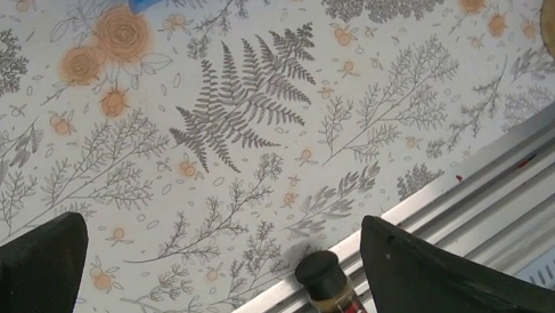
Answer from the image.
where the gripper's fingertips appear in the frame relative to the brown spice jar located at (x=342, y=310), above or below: above
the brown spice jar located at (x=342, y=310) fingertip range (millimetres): 275
